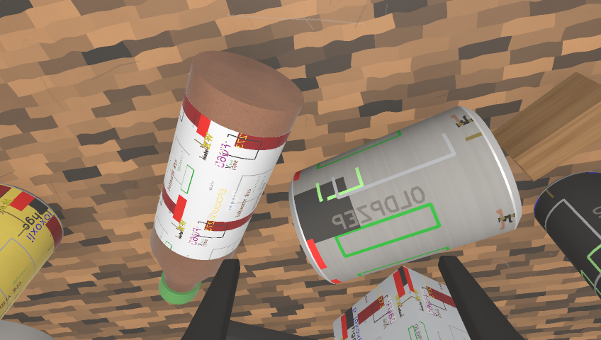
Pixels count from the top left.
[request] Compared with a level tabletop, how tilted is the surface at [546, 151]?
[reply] 0°
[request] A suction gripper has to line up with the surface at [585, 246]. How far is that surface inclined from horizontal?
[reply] 90°
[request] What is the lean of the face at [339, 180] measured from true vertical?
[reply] 17°
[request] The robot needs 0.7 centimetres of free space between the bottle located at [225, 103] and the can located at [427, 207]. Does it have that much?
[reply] yes
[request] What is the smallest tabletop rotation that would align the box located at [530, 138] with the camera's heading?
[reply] 41°
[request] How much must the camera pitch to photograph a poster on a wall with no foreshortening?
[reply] 55°
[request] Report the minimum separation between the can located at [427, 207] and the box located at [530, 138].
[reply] 1.4 centimetres
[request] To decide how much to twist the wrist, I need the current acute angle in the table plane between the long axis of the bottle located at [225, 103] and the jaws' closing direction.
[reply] 66°
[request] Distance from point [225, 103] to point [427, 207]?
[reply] 10.7 centimetres
